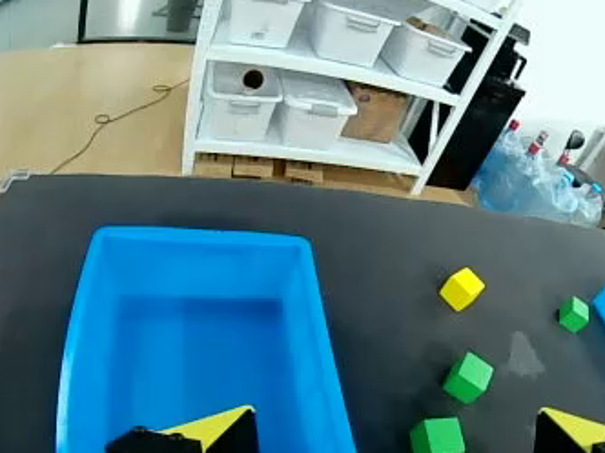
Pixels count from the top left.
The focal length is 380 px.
Pick the nearer of the point at [596, 221] and the point at [370, 261]. point at [370, 261]
how much further back is the point at [398, 35] compared to the point at [277, 333]
Report lengths in cm. A rough figure will do. Leave out the unit. 113
What is the Euclidean distance between the point at [370, 261] and the point at [398, 35]? Report lengths in cm. A rough figure will do. Leave out the unit. 137
What's the camera's distance to the point at [223, 133]? Report lengths in cm. A rough figure will do. Leave out the unit. 157
Is it the point at [79, 179] or the point at [330, 430] that's farther from the camera? point at [79, 179]
From the point at [330, 430], how far is the point at [596, 221]? Report lengths in cm. A rough figure will do. Leave out the unit. 200
